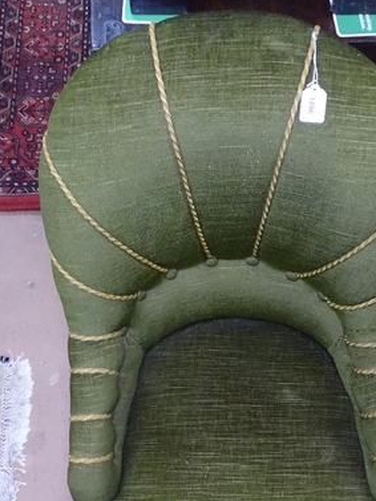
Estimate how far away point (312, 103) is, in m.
0.897
